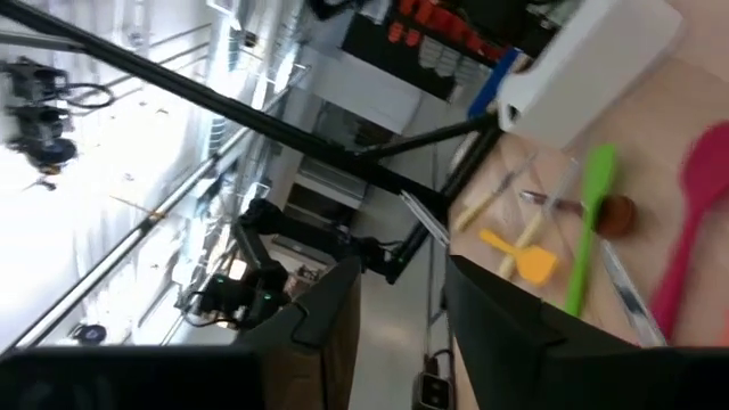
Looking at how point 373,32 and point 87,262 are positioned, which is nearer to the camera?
point 87,262

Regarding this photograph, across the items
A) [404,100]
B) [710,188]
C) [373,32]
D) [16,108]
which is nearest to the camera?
[710,188]

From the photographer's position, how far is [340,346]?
70 millimetres

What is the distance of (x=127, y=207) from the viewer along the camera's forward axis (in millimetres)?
3565

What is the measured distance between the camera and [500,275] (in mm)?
475

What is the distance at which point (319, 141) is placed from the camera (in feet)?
2.54

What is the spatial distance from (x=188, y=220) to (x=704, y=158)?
507.1 centimetres

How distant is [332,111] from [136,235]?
2.76 meters

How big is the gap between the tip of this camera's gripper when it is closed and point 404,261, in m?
0.85

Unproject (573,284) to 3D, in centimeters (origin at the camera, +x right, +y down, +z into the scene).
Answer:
(19.9, 7.2, 35.0)

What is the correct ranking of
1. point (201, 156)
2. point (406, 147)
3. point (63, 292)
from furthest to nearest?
1. point (201, 156)
2. point (63, 292)
3. point (406, 147)

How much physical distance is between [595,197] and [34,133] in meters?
3.11

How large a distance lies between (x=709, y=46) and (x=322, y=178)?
15.122 ft

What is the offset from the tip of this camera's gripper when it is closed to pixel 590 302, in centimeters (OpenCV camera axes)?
(19.5, 6.7, 22.6)

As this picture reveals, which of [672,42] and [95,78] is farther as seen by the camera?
[95,78]

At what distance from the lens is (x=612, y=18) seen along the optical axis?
359mm

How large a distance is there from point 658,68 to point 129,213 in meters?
4.19

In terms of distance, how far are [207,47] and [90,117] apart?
1624 mm

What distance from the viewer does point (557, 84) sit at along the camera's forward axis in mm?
415

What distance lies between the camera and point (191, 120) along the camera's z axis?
398.5 cm

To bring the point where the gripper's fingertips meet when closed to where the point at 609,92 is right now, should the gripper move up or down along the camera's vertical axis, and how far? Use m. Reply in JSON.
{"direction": "up", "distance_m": 0.148}

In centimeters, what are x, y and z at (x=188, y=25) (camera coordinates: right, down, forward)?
(-170.9, -176.5, 353.4)

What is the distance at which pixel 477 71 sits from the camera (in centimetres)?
265.3

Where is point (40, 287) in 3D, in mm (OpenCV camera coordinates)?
(-2641, 643, 2970)

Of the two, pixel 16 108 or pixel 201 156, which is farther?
pixel 201 156

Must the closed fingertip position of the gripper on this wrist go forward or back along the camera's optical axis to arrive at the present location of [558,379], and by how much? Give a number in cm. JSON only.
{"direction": "back", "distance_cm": 5.6}

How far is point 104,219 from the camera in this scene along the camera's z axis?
10.977 feet
